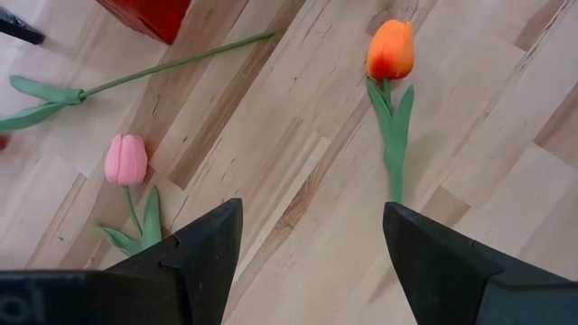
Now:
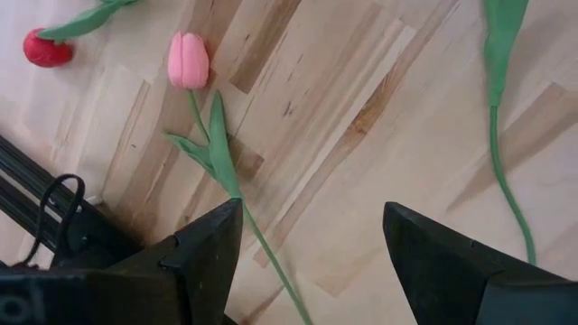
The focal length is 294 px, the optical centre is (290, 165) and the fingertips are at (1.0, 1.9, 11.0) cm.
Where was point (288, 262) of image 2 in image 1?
out of view
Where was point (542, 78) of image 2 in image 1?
[431, 181]
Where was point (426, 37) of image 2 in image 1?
[338, 147]
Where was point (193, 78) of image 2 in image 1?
[130, 176]
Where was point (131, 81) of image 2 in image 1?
[66, 173]
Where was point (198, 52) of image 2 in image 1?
[137, 152]
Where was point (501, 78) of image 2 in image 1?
[399, 182]
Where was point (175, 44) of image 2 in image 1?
[115, 144]
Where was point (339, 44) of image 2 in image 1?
[267, 150]
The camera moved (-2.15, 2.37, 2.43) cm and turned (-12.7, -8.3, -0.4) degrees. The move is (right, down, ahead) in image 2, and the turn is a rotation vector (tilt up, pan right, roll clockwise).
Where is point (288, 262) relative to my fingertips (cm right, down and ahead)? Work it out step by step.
Match in image 1: out of view, so can't triangulate
Estimated depth: about 28.9 cm
Right of the camera = (x - centre x) * depth / focal length = (288 - 290) * 28.9 / 294 = -0.2 cm
Down from the camera = (y - centre y) * depth / focal length = (262 - 165) * 28.9 / 294 = 9.5 cm
From the fingertips = (right, down, depth) - fingertips = (-0.2, 9.5, 28.9) - (1.0, 1.9, 11.0) = (-1.2, 7.6, 17.9) cm
Would closing now pinch that exact spot? no
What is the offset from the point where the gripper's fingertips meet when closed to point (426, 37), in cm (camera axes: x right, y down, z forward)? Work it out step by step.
Match in image 1: (338, 147)
Lens distortion: small
Without the rotation = (338, 147) rotated by (12.7, 8.3, 0.4) degrees = (387, 78)
Disparity in y = 78 - 37 = 41 px
Pixels from centre = 78 - 165 = -87 px
Depth = (focal length * move down - pixels from centre * move ahead) / disparity = (294 * 2.37 - (-87) * 2.43) / 41 = (696.78 - (-211.41)) / 41 = 908.19 / 41 = 22.2 cm
Right of the camera = (x - centre x) * depth / focal length = (426 - 290) * 22.2 / 294 = 10.3 cm
Down from the camera = (y - centre y) * depth / focal length = (37 - 165) * 22.2 / 294 = -9.7 cm
From the fingertips = (right, down, depth) - fingertips = (10.3, -9.7, 22.2) - (1.0, 1.9, 11.0) = (9.3, -11.6, 11.2) cm
Would closing now pinch that exact spot? no
